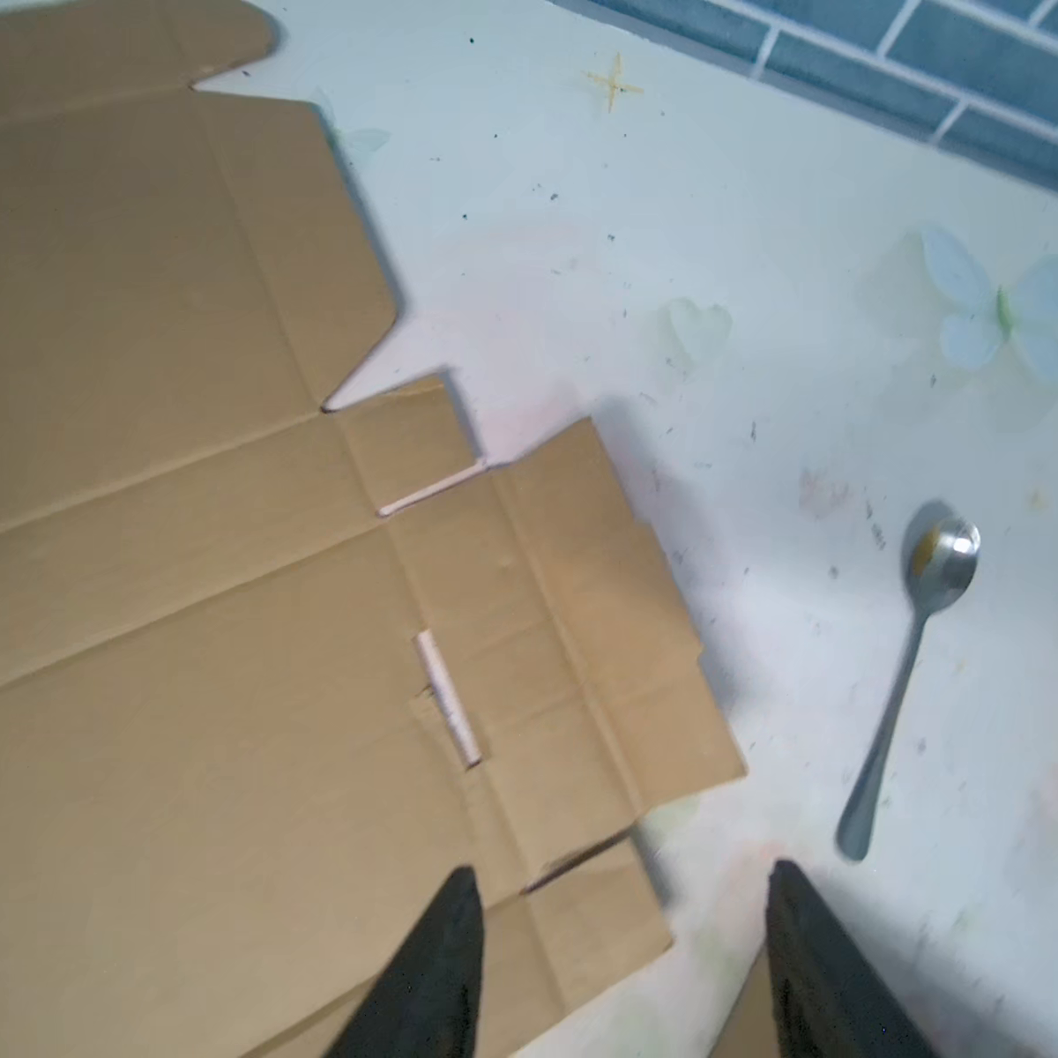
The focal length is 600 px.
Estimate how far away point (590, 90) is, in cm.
32.1
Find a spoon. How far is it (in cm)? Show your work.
Location: (939, 570)
Endpoints: (836, 839), (959, 518)
Size in the image = sqrt((959 - 836)^2 + (839 - 518)^2) = 344 px
Physical size: about 16.0 cm
Distance from the camera = focal length * physical size / size in the image = 600 * 16.0 / 344 = 27.9 cm
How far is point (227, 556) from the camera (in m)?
0.249
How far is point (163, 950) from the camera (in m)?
0.221
